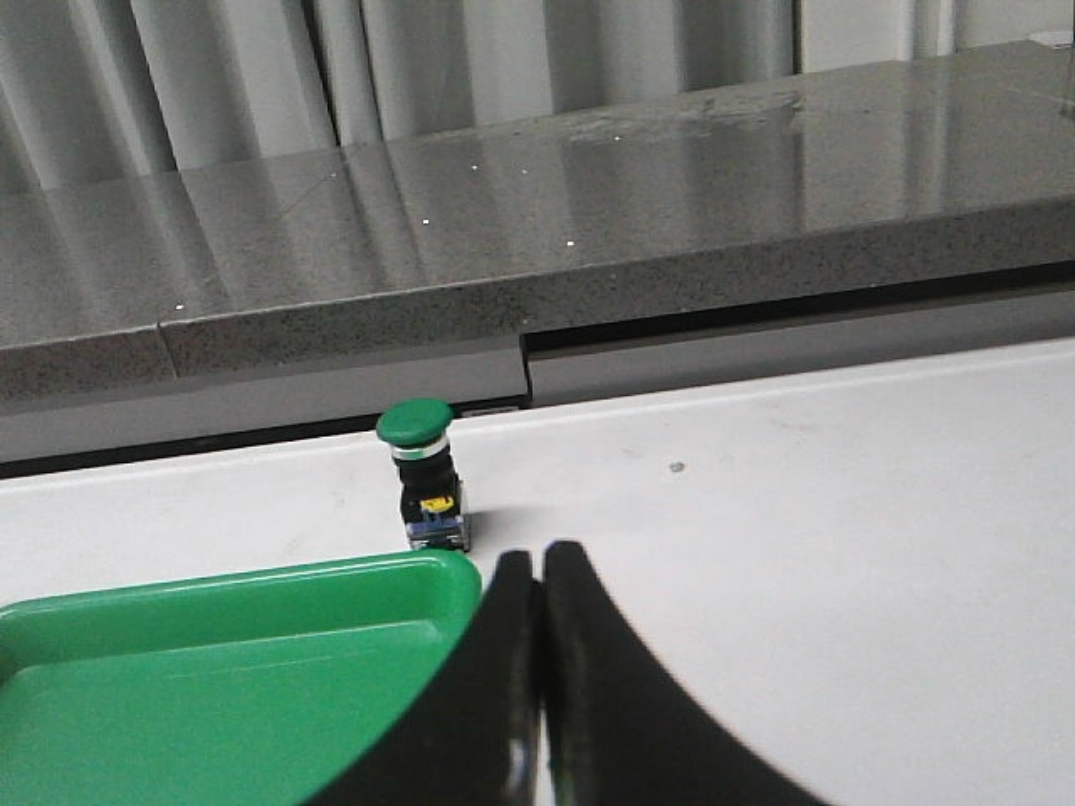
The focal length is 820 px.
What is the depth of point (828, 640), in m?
0.347
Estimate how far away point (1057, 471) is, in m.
0.423
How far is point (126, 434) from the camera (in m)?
0.583
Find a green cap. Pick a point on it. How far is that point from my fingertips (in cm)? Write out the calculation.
Where the fingertips would meet: at (553, 610), depth ~ 11.7 cm
Green cap: at (415, 420), depth ~ 40.6 cm
Forward = object depth - fingertip depth = 40.6 - 11.7 = 28.9 cm
Right of the fingertips ~ -6.0 cm
Down from the fingertips ~ -1.4 cm
Total distance = sqrt(forward**2 + right**2 + down**2) = sqrt(28.9**2 + (-6.0)**2 + (-1.4)**2) = 29.5 cm
